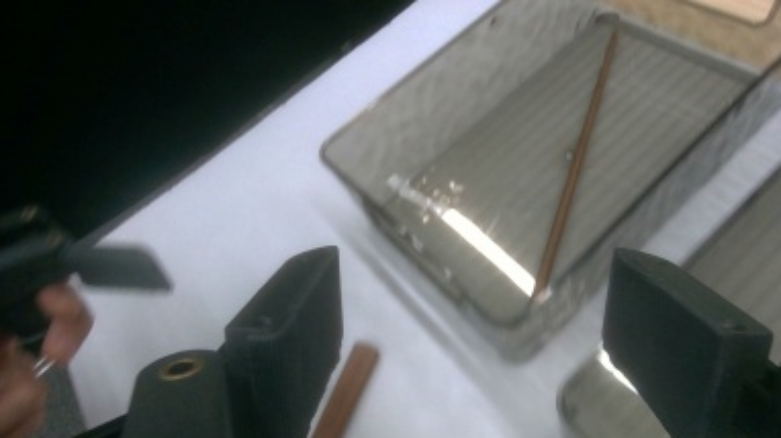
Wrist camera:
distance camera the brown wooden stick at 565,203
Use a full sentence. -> From the viewpoint of this photo, the brown wooden stick at 565,203 is 282 mm away.
